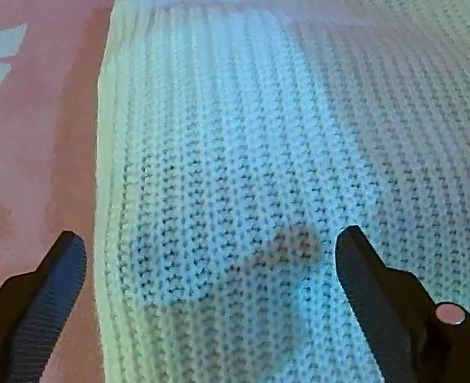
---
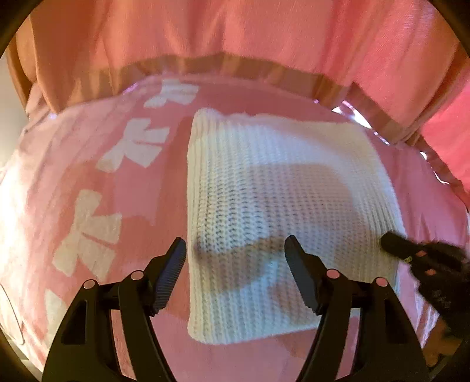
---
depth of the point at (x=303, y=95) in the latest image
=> Roughly 0.37 meters.
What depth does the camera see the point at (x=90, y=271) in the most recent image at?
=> Roughly 0.13 meters.
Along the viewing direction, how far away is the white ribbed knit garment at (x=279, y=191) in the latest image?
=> Roughly 0.14 meters.
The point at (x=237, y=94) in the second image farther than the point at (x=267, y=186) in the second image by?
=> Roughly 0.19 meters.
